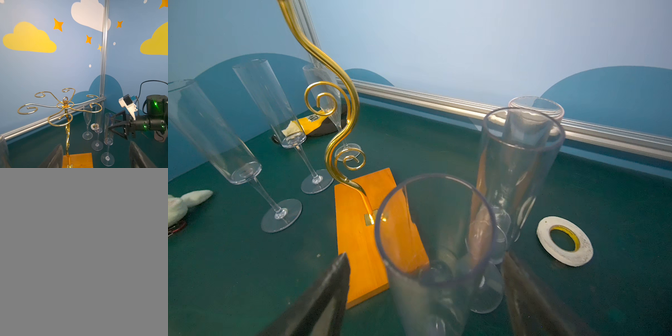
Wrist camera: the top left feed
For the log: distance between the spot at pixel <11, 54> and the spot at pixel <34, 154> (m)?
0.491 meters.
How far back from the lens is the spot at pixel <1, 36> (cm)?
49.8 centimeters.
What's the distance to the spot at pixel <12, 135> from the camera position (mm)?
537 millimeters.
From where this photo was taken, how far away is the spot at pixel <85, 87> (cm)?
88.5 centimeters.
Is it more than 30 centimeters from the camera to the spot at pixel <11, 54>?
Yep.
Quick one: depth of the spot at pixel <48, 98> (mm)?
684 millimeters.
